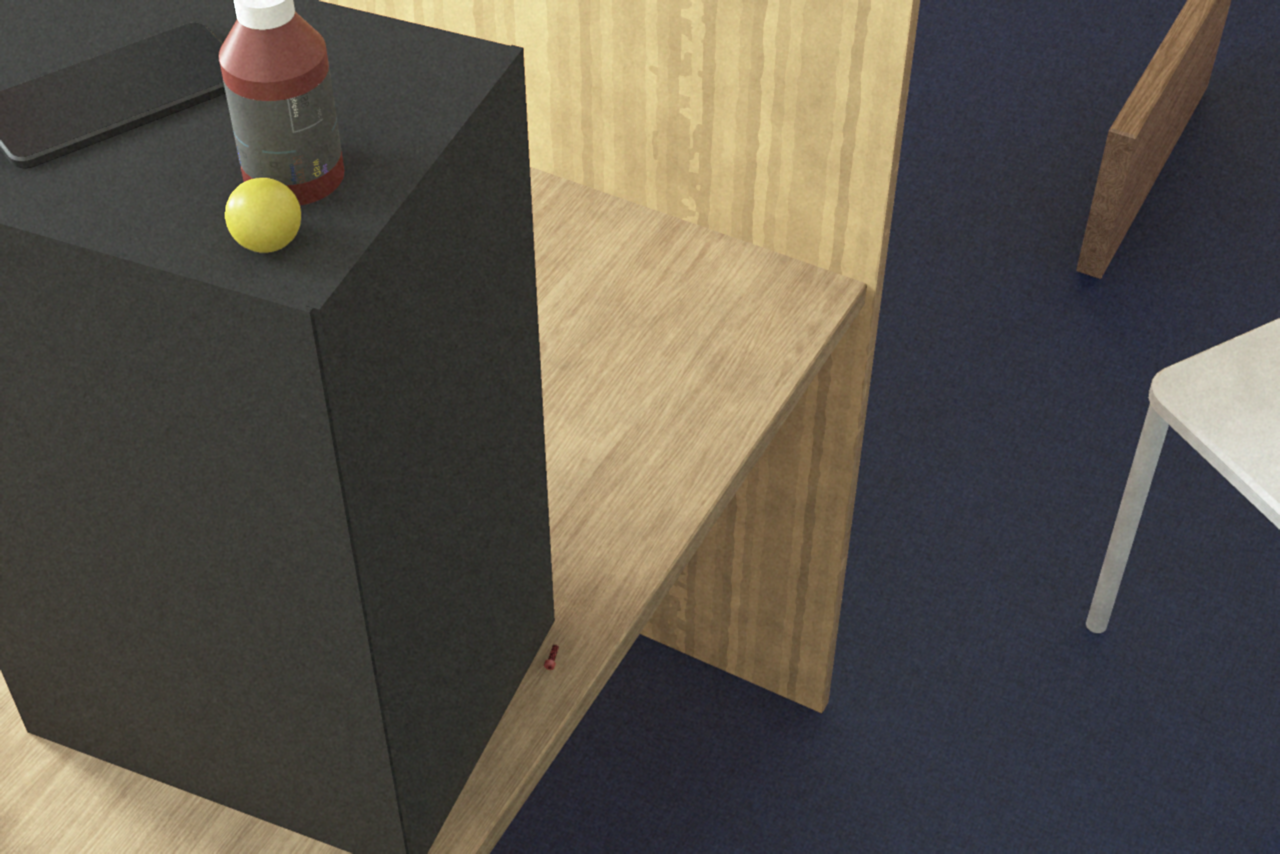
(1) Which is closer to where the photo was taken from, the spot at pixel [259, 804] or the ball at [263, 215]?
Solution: the ball at [263, 215]
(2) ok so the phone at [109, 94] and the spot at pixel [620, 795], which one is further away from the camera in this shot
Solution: the spot at pixel [620, 795]
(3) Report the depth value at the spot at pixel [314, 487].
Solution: 1.053 m
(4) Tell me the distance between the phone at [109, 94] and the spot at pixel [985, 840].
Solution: 1.554 m
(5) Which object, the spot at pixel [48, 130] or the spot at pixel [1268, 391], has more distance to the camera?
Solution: the spot at pixel [1268, 391]
